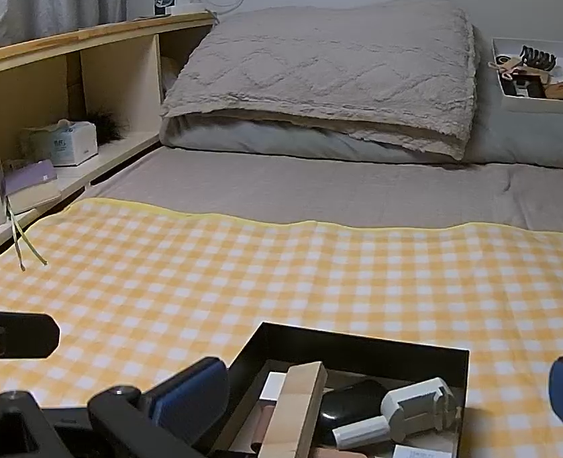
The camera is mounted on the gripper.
Q: Find the depth of the surface at (255, 260). Measure in m.
A: roughly 0.732 m
Q: What's the z-distance of the black open box at pixel (355, 342) from the camera, in m?
A: roughly 0.444 m
Q: The wooden block at pixel (294, 419) and the wooden shelf at pixel (13, 60): which is further from the camera?
A: the wooden shelf
Q: between the yellow checked cloth at pixel (315, 268) and the white plug adapter at pixel (408, 409) which is further from camera
A: the yellow checked cloth
Q: Tell which is farther away: the surface at (198, 147) or the surface at (500, 147).
A: the surface at (198, 147)
Q: Find the difference in distance from the camera, the surface at (559, 305) versus the surface at (383, 411). Measure in m.
A: roughly 0.150 m
Q: What's the camera's distance to the surface at (479, 305), in m?
A: roughly 0.572 m
Q: Depth estimate for the surface at (141, 54), please. Measure in m.
A: roughly 1.169 m
